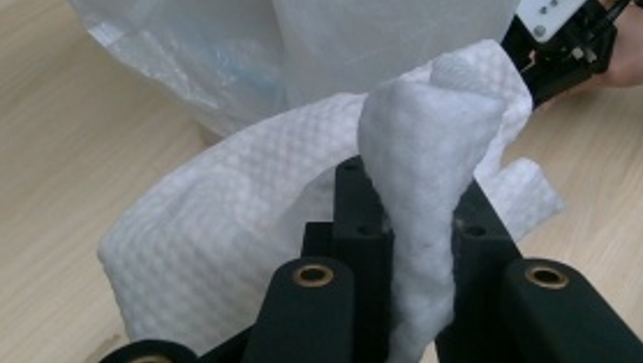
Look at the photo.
Input: Can you tell me whether the point at <375, 77> or the point at <190, 290> is closer to the camera?
Output: the point at <190, 290>
Input: Determine whether the point at <320, 86> is located at a distance greater than 40 centimeters from the camera. (Y/N)
Output: N
Input: Where along the depth axis is the point at <482, 301>, counting from the camera? No need to be exact.
Output: approximately 8 centimeters
Input: How far from the camera would you say the point at <586, 294> is? No need to be exact.
Output: approximately 7 centimeters
Input: What's the camera depth reading for the point at <507, 276>? No need to be exact.
Output: approximately 7 centimeters
Input: In this picture, how far from the camera is the point at <366, 77>? No need to be exact.
Output: approximately 21 centimeters
